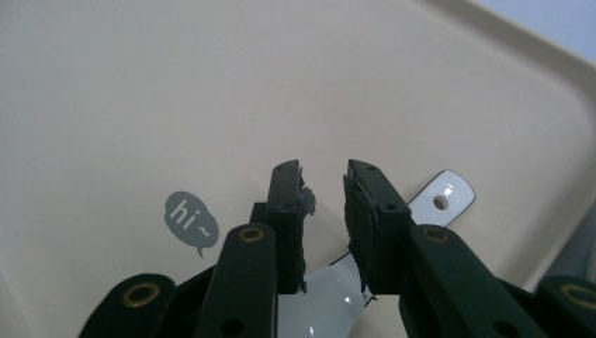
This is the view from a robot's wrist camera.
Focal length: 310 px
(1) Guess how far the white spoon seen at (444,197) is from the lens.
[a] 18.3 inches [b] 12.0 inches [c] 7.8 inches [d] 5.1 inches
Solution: d
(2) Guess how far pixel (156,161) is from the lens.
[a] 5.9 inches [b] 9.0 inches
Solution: a
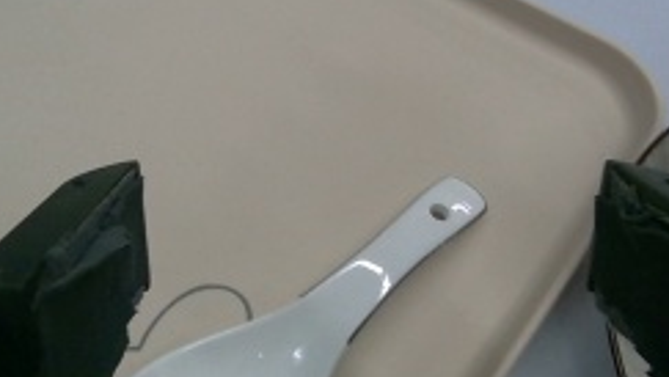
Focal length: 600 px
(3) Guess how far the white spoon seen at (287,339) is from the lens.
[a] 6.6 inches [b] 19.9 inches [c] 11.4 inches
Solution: a
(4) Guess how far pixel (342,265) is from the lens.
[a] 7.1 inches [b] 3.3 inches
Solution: a
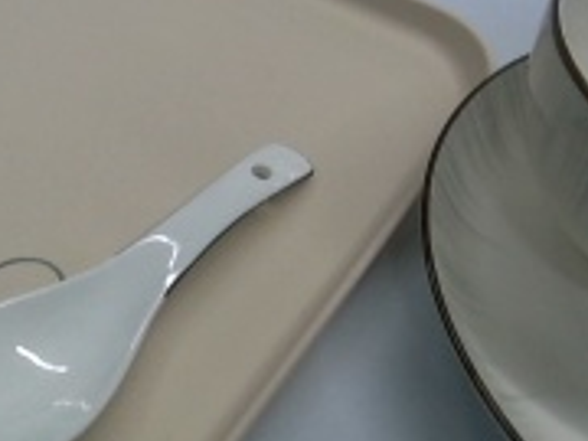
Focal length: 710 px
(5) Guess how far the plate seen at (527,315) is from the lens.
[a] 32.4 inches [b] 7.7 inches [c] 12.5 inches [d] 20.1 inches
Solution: b
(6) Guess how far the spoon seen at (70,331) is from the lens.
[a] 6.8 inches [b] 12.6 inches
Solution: a
